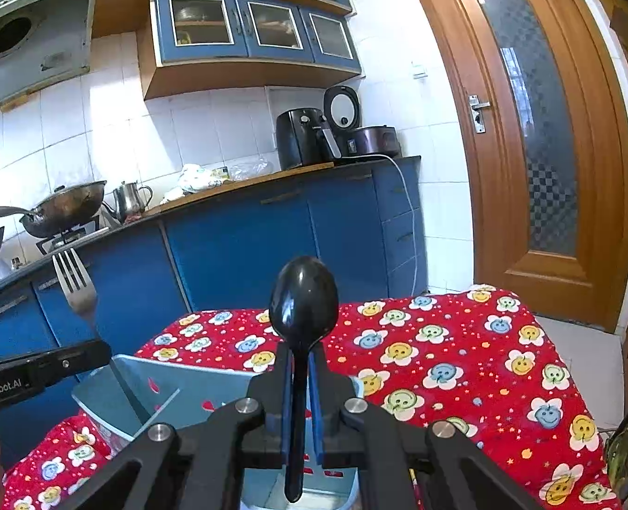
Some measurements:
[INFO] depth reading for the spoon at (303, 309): 11.0 cm
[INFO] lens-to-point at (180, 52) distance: 75.8 cm
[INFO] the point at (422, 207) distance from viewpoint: 145.3 cm
